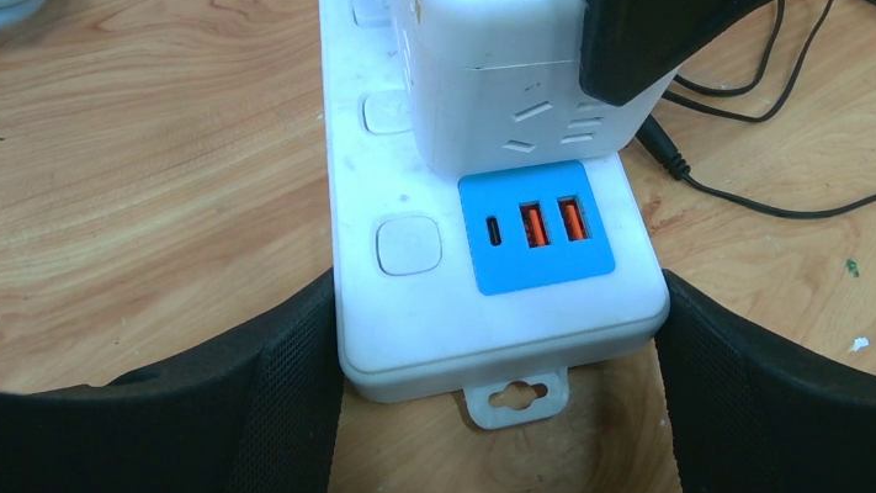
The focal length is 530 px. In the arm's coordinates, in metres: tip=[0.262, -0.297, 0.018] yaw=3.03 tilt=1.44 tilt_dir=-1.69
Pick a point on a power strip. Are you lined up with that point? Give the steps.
Power strip: pixel (445, 330)
Going straight down, the gripper lands at: (512, 279)
Error right in the picture ~ -0.017 m
Error up in the picture ~ -0.023 m
Picture right, in the arm's axes = (cos(yaw), sin(yaw)) = (cos(3.03), sin(3.03)) = (-0.994, 0.111)
Picture up, in the arm's axes = (-sin(yaw), cos(yaw)) = (-0.111, -0.994)
Move = error right * picture right + error up * picture up = -0.017 * (-0.994, 0.111) + (-0.023) * (-0.111, -0.994) = (0.019, 0.021) m
Goal = tip + move = (0.262, -0.297) + (0.019, 0.021) = (0.281, -0.276) m
Distance to move = sqrt(0.019**2 + 0.021**2) = 0.028 m
Lined up (within 0.02 m)? 0.028 >= 0.02, so no
